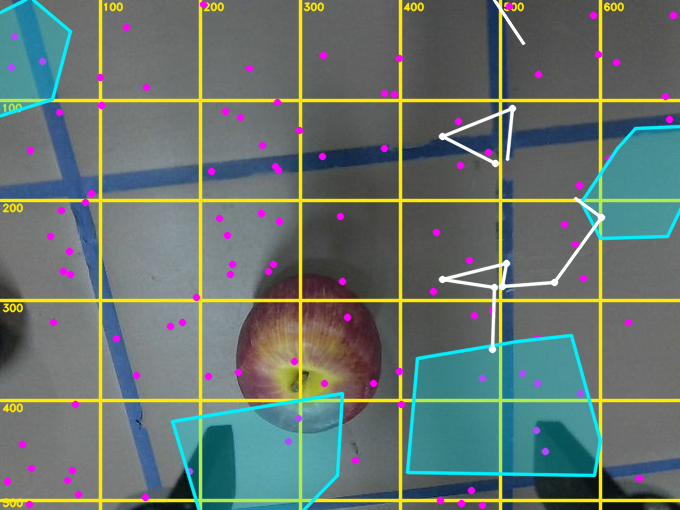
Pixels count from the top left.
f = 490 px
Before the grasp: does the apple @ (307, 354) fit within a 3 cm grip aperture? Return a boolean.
False
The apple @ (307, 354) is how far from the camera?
24.5 cm.
